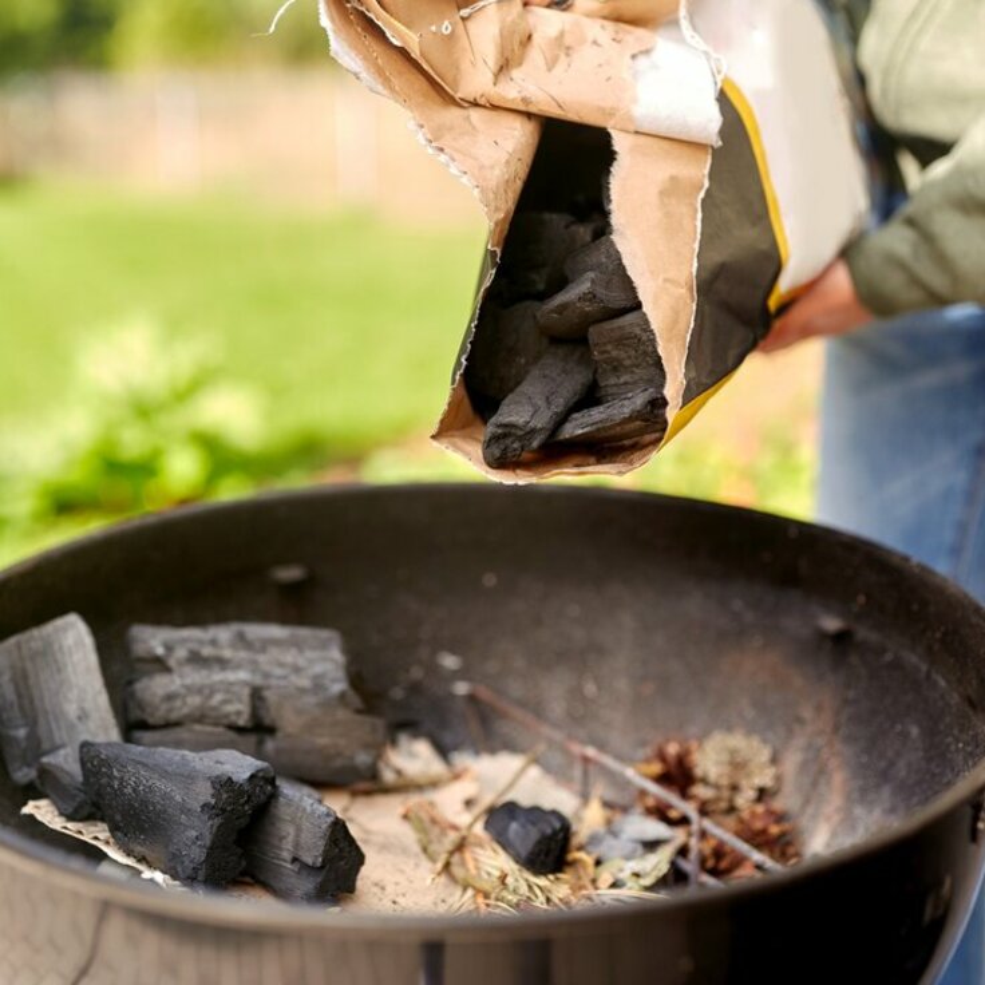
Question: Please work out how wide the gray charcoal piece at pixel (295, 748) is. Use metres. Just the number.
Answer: 0.042

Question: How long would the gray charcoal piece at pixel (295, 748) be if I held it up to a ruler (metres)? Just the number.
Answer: 0.134

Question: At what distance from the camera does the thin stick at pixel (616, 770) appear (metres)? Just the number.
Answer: 1.068

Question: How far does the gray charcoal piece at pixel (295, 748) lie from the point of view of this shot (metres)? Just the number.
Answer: 0.997

